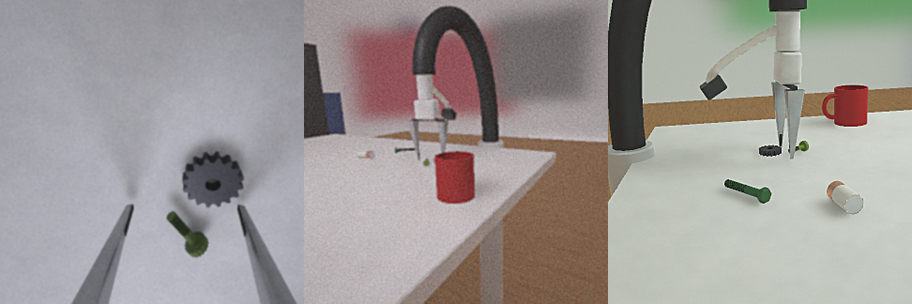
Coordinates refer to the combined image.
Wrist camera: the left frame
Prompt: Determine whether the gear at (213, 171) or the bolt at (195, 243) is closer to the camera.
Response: gear

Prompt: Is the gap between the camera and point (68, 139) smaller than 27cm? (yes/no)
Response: Yes

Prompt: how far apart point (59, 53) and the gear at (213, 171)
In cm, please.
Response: 10.6

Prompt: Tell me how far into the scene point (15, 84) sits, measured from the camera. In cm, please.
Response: 12.9

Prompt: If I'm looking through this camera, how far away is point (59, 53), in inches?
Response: 4.6

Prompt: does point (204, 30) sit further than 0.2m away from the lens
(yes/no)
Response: No

